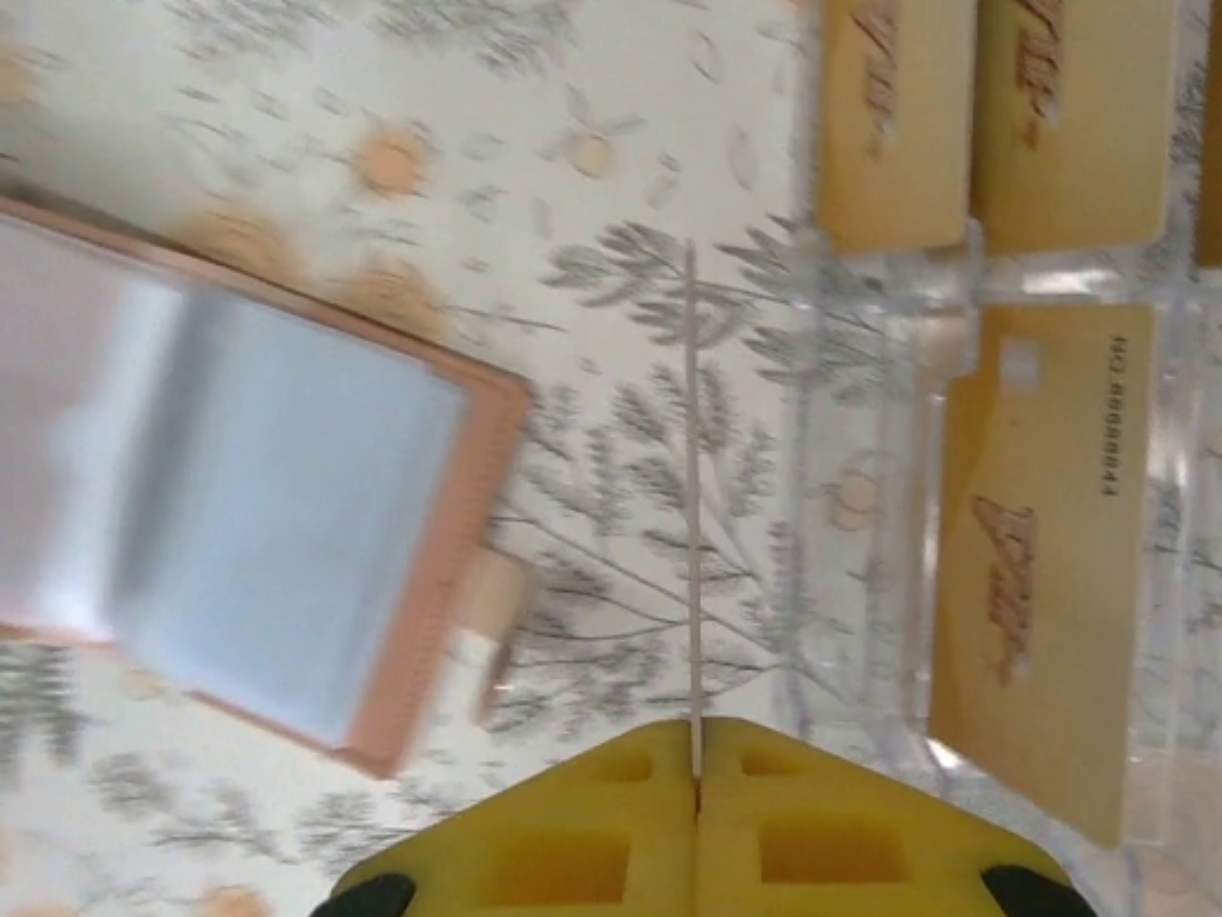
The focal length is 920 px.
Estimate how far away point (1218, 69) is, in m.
0.148
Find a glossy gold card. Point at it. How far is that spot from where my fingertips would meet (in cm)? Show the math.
Where the fingertips would meet: pixel (695, 765), depth ≈ 9.3 cm
Glossy gold card: pixel (1044, 450), depth ≈ 15.4 cm
Forward = object depth - fingertip depth = 15.4 - 9.3 = 6.1 cm
Right of the fingertips ≈ 5.9 cm
Down from the fingertips ≈ -3.0 cm
Straight-line distance = √(forward² + right² + down²) = √(6.1² + 5.9² + (-3.0)²) = 9.0 cm
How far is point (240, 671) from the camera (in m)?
0.228
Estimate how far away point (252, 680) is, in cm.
22.8
